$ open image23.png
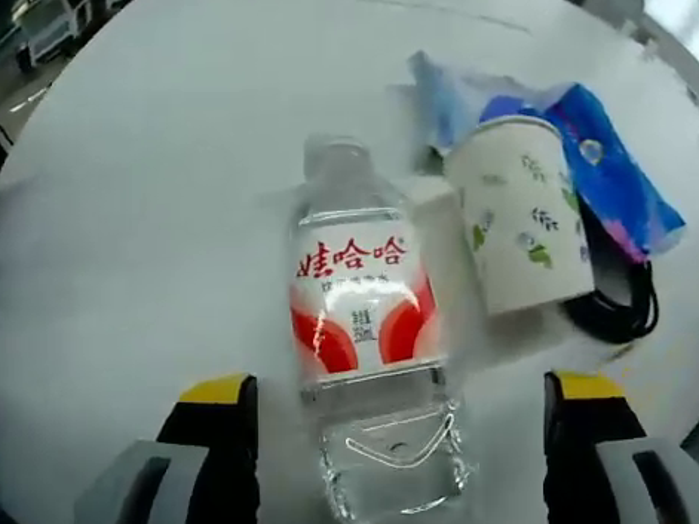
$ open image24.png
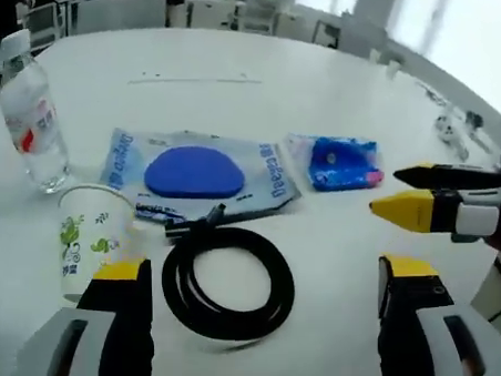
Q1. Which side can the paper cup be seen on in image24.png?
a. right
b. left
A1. b

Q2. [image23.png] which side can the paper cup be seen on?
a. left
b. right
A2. b

